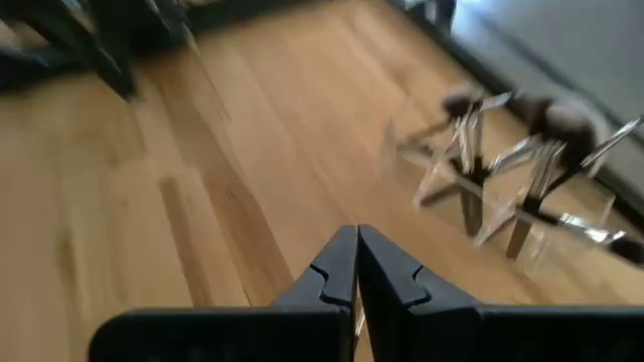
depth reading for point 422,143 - 14.7 inches.
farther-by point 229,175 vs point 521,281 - 2.3 inches.
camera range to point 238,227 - 12.5 inches.
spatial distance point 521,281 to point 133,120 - 17.8 inches.
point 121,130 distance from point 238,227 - 7.9 inches.
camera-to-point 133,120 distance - 15.4 inches.
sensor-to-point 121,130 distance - 15.1 inches.
